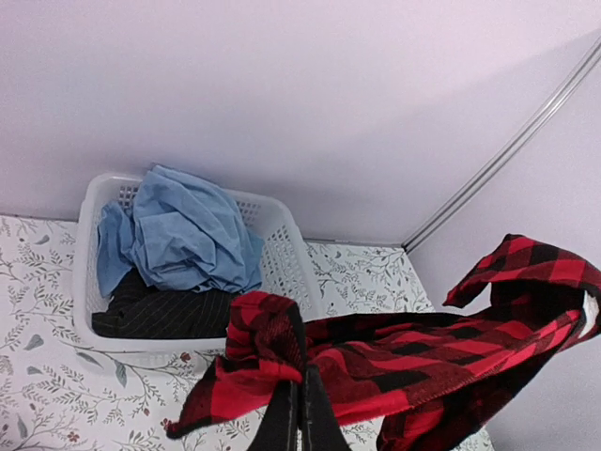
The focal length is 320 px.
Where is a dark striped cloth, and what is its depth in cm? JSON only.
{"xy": [143, 312], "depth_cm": 34.7}
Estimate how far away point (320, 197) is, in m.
0.632
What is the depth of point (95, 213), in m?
0.378
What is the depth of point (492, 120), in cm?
60.1
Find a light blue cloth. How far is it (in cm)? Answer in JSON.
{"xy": [184, 235], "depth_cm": 41.6}
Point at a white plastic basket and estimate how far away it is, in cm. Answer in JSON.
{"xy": [286, 272], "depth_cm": 53.2}
